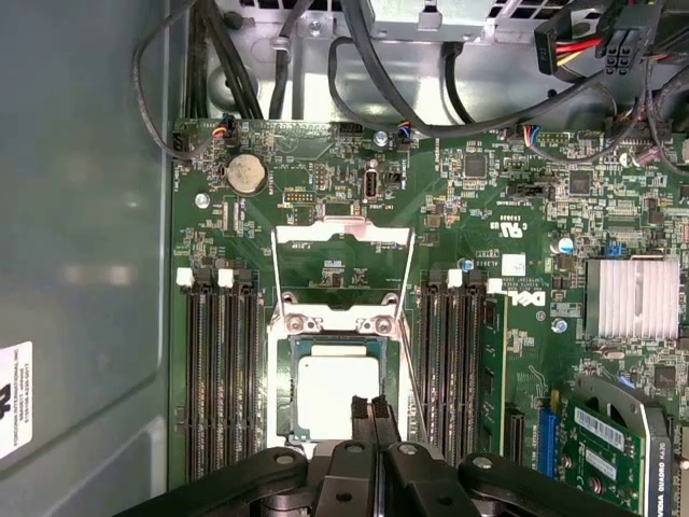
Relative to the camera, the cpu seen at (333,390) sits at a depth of 22.6 centimeters.
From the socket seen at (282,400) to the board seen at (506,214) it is 16.0 centimeters.
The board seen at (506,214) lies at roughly 23.7 centimeters from the camera.
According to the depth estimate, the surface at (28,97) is 12.6 centimeters from the camera.
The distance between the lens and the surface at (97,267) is 16.5 centimeters.
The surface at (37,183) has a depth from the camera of 13.0 centimeters.
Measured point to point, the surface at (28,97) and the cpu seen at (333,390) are 17.7 centimeters apart.
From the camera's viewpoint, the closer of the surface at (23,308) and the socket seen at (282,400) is the surface at (23,308).
